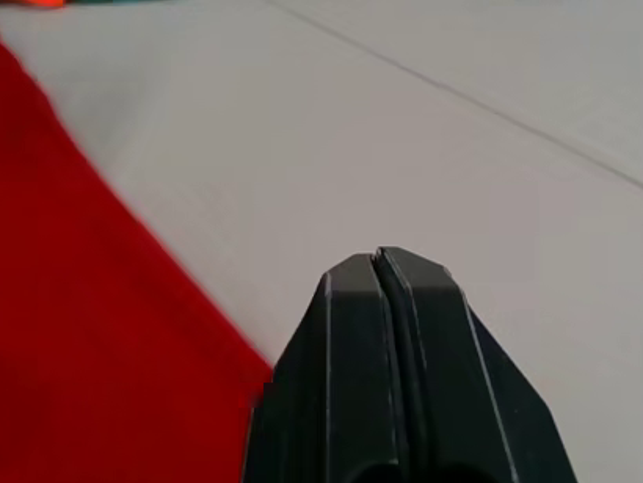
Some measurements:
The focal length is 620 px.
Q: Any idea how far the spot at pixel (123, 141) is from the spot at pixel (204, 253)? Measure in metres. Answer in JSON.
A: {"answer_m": 0.097}
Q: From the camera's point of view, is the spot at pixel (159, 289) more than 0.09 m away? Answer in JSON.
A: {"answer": true}
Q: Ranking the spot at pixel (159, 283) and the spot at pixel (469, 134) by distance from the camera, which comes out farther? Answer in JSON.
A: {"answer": "spot at pixel (469, 134)"}
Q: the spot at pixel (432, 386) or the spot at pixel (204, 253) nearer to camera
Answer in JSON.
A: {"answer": "spot at pixel (432, 386)"}
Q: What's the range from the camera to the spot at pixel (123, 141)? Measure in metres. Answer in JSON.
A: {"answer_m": 0.293}
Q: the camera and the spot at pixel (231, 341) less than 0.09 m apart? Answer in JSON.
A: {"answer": false}
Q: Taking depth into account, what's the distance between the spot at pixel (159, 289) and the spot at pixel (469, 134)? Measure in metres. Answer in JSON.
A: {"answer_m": 0.181}
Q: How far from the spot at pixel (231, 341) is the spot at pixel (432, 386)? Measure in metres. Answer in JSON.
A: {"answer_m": 0.126}
